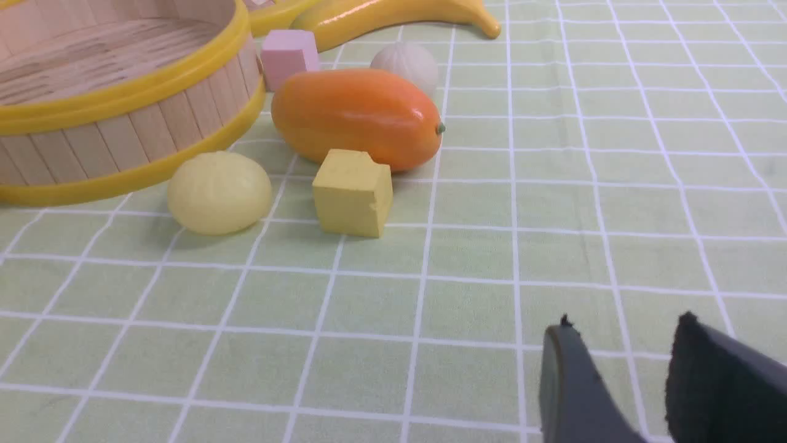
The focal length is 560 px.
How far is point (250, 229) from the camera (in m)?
0.326
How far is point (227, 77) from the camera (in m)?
0.370
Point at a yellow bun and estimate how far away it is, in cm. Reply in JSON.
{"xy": [218, 192], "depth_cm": 30.6}
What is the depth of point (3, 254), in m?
0.335
